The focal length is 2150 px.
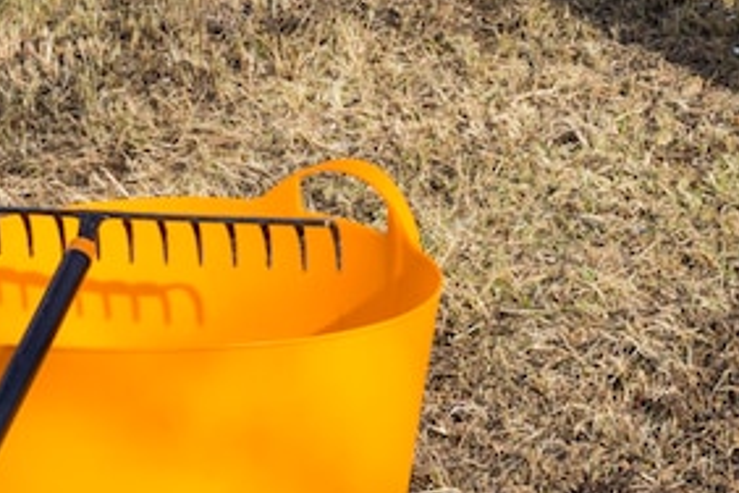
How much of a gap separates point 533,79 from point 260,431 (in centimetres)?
210

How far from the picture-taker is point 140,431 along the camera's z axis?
241 cm

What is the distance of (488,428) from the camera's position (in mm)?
3449

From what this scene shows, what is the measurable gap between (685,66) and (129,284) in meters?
1.85

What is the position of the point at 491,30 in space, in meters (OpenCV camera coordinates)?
(0.26, -0.46, 4.63)

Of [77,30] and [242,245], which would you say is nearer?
[242,245]

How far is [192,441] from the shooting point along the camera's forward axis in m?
2.43

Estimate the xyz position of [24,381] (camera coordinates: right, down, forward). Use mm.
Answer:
(-346, 135, 2138)

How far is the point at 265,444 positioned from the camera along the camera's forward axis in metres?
2.45

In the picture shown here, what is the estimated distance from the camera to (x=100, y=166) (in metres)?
4.22

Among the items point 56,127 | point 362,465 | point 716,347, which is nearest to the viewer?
point 362,465

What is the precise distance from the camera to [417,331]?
2.56m

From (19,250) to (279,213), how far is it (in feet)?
1.16

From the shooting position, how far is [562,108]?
4.31m

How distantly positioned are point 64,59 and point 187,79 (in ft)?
0.95

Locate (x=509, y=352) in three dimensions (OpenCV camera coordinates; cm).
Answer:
(23, 18, 360)

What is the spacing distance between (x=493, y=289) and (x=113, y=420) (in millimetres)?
1460

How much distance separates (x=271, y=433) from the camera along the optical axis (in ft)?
8.04

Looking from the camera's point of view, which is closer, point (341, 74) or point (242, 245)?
point (242, 245)

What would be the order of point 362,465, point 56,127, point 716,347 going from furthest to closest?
point 56,127
point 716,347
point 362,465

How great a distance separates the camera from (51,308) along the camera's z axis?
2220mm

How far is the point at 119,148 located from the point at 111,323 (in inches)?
53.5

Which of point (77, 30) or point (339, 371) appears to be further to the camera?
point (77, 30)
